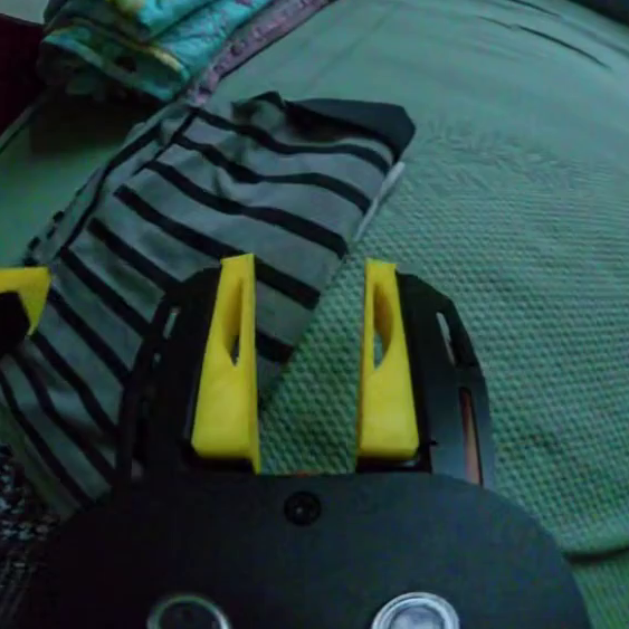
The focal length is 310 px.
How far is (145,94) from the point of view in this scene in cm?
25.7

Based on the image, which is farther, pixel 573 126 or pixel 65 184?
pixel 65 184

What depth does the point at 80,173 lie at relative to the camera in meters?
0.273

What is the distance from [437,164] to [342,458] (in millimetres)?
213

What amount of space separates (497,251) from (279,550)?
0.197 metres

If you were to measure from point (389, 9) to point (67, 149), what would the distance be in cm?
53.1

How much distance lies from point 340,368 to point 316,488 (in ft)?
0.371

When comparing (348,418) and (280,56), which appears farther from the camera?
(280,56)

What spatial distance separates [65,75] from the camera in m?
0.244

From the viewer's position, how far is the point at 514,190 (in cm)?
19.3

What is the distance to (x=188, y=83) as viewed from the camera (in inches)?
10.45

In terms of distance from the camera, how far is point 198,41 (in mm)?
237

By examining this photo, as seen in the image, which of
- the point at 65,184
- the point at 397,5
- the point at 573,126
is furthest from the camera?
the point at 397,5

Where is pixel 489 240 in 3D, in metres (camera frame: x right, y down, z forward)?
(0.115, -0.045, 0.181)

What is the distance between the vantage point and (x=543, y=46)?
269 mm

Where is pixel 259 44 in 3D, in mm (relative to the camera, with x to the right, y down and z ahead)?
(-74, -356, 313)

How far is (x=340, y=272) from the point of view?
0.185m

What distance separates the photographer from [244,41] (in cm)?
29.7

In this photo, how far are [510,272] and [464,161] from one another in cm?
10.2

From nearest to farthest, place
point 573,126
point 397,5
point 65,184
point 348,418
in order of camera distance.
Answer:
point 348,418 → point 573,126 → point 65,184 → point 397,5

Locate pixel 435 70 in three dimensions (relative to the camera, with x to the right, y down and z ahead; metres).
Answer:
(0.136, -0.263, 0.262)

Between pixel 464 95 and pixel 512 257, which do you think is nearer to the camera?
pixel 512 257

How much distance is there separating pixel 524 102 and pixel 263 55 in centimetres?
33.0
